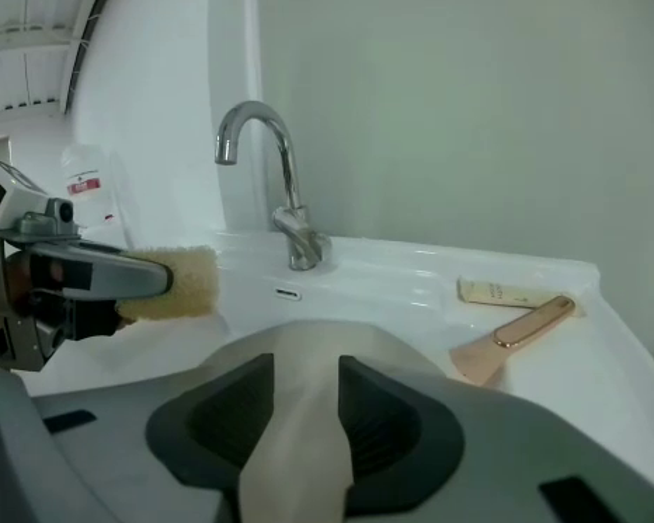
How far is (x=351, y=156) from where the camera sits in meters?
0.438

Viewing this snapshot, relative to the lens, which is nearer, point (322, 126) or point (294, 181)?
point (294, 181)

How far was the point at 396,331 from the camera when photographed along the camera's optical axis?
0.268 meters

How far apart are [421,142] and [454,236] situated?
8.10 inches

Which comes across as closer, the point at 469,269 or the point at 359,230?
the point at 469,269

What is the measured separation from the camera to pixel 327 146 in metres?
0.450

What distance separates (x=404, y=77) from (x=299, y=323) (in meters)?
0.508

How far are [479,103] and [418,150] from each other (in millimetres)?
156

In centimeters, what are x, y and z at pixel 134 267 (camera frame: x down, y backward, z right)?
(0.6, -11.1, -12.9)

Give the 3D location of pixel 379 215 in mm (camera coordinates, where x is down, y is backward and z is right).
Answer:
(-103, -464, 119)

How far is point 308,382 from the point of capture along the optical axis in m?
0.288

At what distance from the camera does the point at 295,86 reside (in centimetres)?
41.7

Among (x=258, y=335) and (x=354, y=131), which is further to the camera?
(x=354, y=131)

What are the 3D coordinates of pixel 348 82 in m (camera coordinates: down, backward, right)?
(-0.390, -0.373, 0.055)

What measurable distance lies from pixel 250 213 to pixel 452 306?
0.502 meters

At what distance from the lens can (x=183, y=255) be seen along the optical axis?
0.470 ft

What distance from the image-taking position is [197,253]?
0.498ft

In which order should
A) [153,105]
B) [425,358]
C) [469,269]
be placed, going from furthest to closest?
[153,105] > [469,269] > [425,358]

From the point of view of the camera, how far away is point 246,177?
501 millimetres

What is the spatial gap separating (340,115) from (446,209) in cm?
30.9

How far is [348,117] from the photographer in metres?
0.406

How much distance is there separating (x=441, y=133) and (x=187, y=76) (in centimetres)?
61.4

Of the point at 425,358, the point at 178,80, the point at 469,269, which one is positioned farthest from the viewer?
the point at 178,80
